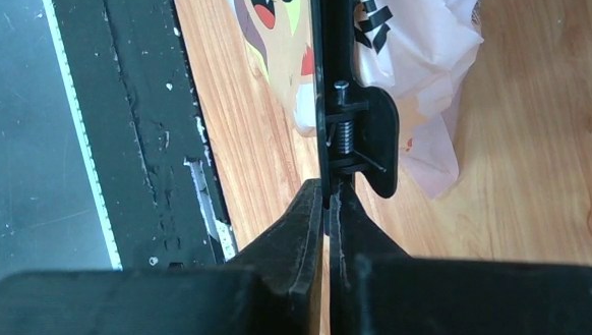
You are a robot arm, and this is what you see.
In this picture, how far from the camera is the spot at [99, 256]? In mm, please. Number only. Answer: 413
Compute the depth of the spot at [98, 72] in camera coordinates. In mm, please. Number only. Answer: 379
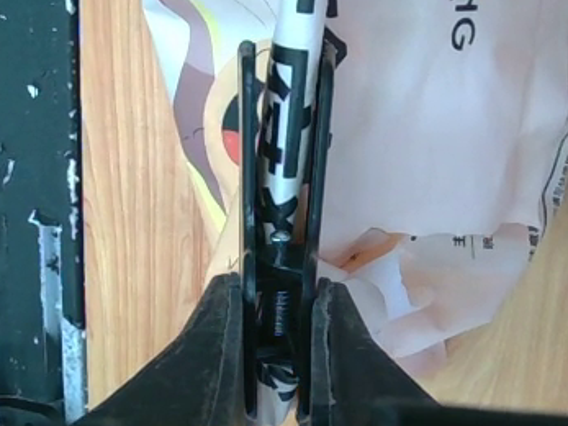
In this picture, how far from the camera is the spot at [429, 235]? In mm, please. Number only. Answer: 181
Compute the depth of the spot at [336, 349] in camera coordinates. In mm, please. Number only. Answer: 103
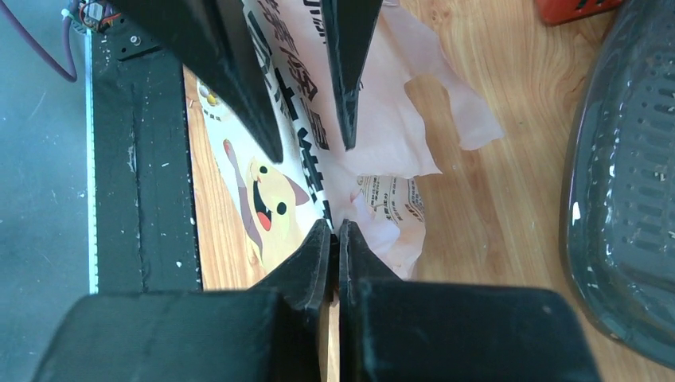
In this picture, how far from the camera is the spot at [249, 105]? In mm, please. Number only. Answer: 118
Compute the depth of the spot at [106, 185] in camera coordinates. In mm, please. Number only. Answer: 370
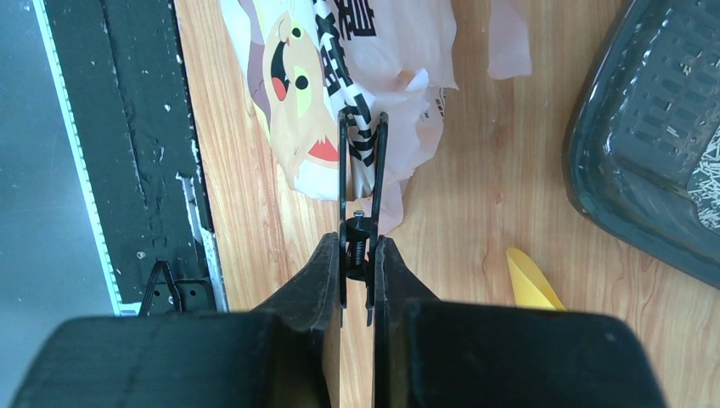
In this picture, how far from the camera is the spot at [414, 248]? In mm, please. Number only. Answer: 325
Compute the depth of the spot at [464, 281] in camera coordinates. In mm, please. Number only. Answer: 325
